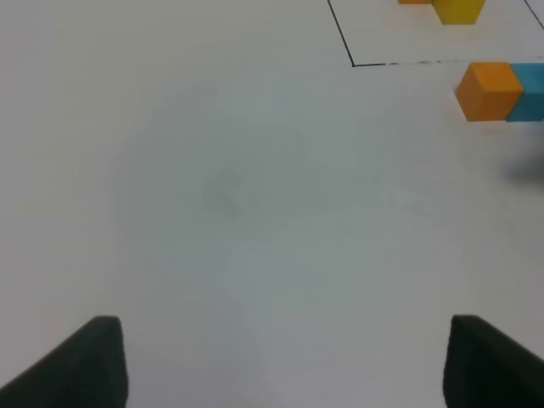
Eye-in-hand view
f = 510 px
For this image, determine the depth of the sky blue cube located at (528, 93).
roughly 46.8 cm

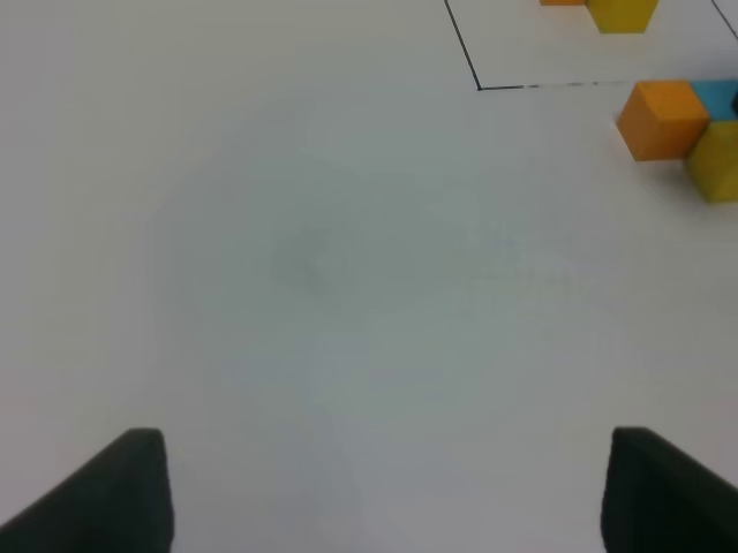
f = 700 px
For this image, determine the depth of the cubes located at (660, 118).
roughly 46.6 cm

